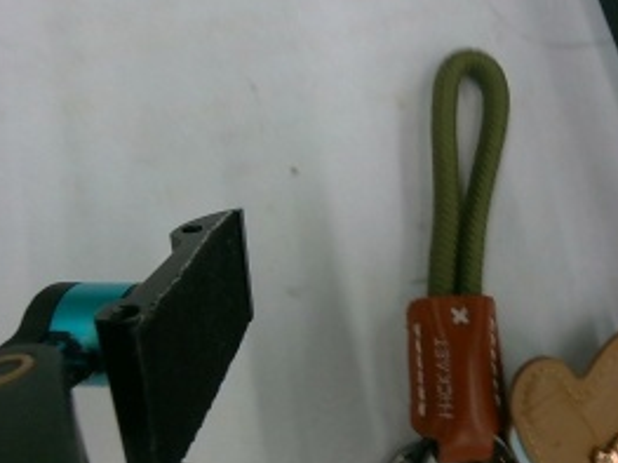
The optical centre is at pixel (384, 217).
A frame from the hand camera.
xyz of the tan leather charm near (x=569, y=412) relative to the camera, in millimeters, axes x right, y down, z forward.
[45, 47, 123]
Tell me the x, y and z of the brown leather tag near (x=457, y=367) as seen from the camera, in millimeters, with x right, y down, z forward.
[17, 35, 119]
